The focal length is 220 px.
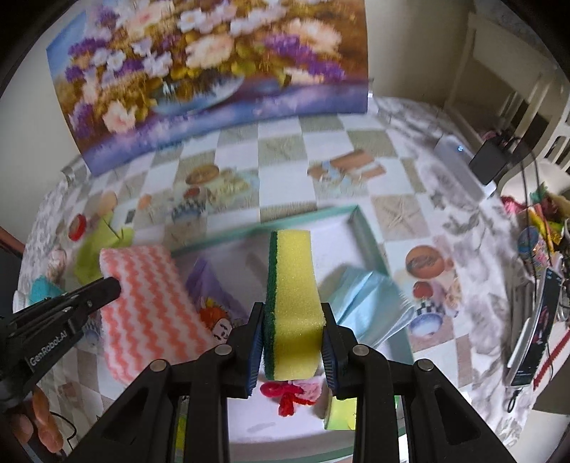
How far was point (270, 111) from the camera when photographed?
0.996 ft

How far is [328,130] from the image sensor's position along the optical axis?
0.961 feet

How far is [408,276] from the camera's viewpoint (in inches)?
8.19

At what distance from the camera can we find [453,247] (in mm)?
213

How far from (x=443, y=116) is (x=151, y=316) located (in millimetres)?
577

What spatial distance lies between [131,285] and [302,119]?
1.081ft

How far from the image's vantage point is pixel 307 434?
15.6cm

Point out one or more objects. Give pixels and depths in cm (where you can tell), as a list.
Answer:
- purple packet (210, 296): 17.6 cm
- tray (363, 235): 21.3 cm
- white shelf (512, 64)
- red yarn bow (285, 395): 15.8 cm
- light blue cloth (370, 303): 17.1 cm

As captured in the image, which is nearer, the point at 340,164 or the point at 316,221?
the point at 316,221

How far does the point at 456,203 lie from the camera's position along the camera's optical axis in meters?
0.234

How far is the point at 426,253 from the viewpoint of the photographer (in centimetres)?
21.4

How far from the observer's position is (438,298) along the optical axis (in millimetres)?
195

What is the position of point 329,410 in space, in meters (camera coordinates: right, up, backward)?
(0.034, -0.135, -0.148)

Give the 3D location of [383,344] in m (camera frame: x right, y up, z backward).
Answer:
(0.092, -0.090, -0.184)

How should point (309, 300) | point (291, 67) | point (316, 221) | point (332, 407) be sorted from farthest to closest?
point (291, 67) > point (316, 221) > point (332, 407) > point (309, 300)

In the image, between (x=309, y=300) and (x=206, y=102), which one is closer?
(x=309, y=300)

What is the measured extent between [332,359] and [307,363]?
0.032m

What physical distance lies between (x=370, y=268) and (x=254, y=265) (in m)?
0.118
